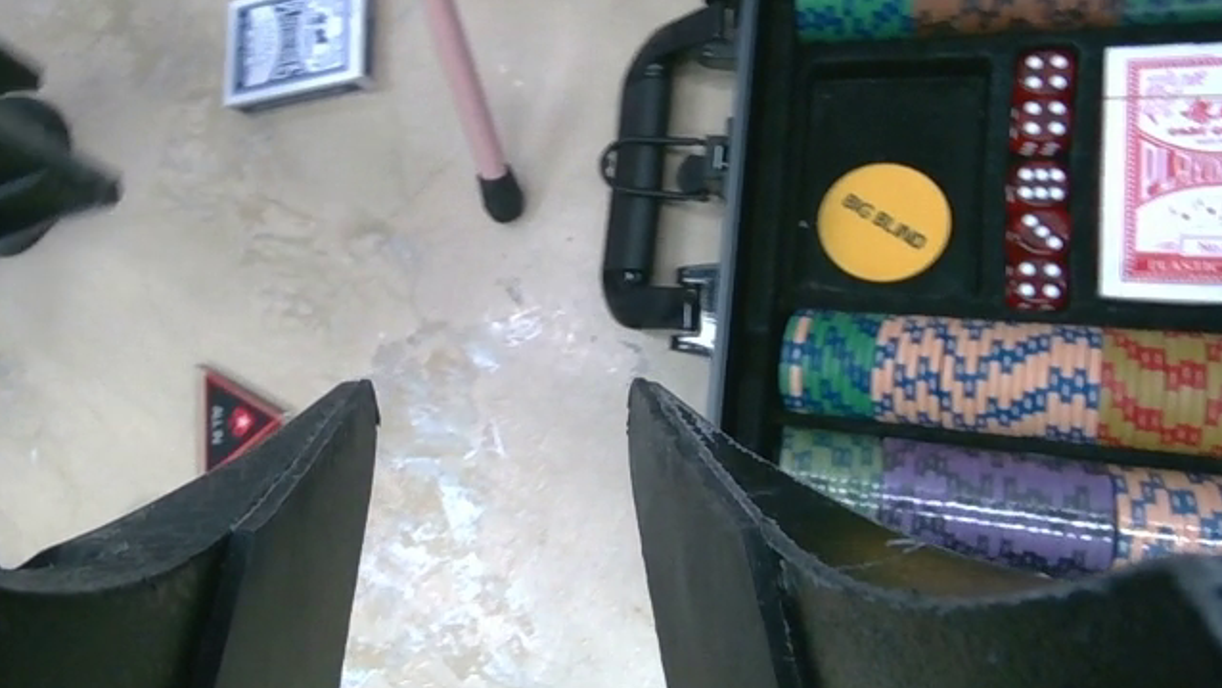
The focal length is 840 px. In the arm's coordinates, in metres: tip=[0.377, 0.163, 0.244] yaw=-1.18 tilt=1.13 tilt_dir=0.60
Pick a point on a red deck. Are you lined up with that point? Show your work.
Red deck: at (1199, 169)
Spot straight below the gripper: (716, 490)
Offset right in the picture ≈ 0.174 m
Offset up in the picture ≈ 0.099 m
Picture right, in the arm's axes = (cos(yaw), sin(yaw)) = (cos(-1.18), sin(-1.18)) = (0.381, -0.925)
Picture up, in the arm's axes = (-sin(yaw), cos(yaw)) = (0.925, 0.381)
Move = offset right * picture right + offset up * picture up = 0.174 * (0.381, -0.925) + 0.099 * (0.925, 0.381) = (0.158, -0.123) m
Goal = tip + move = (0.377, 0.163) + (0.158, -0.123) = (0.535, 0.040) m
Distance to move = sqrt(0.158^2 + (-0.123)^2) = 0.200 m
Lined up (within 0.02 m)? 0.200 >= 0.02, so no
